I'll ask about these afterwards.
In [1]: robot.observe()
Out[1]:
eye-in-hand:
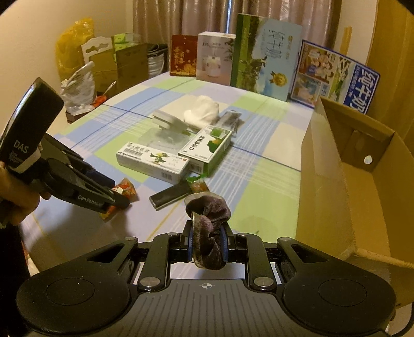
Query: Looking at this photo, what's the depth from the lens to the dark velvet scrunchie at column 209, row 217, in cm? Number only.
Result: 13.6
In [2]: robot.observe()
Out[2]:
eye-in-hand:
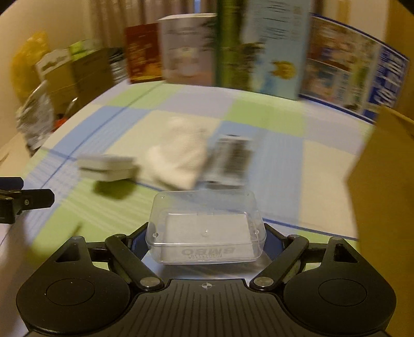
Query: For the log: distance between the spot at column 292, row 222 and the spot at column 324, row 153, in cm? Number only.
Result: 15.4
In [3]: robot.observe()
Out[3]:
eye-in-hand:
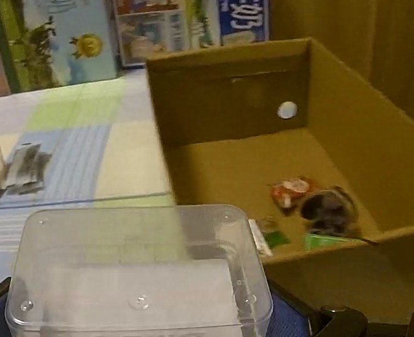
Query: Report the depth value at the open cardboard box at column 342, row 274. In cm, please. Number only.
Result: 24.5
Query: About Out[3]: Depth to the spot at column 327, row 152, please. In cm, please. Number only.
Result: 53.1
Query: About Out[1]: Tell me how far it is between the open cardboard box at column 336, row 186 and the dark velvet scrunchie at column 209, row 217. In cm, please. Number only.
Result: 12.4
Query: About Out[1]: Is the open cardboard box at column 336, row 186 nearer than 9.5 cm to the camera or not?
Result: No.
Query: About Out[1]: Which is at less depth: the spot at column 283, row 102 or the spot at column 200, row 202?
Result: spot at column 200, row 202
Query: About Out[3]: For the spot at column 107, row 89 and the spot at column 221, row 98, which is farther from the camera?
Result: spot at column 107, row 89
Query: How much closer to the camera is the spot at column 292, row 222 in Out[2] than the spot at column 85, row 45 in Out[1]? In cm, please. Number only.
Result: 79.8
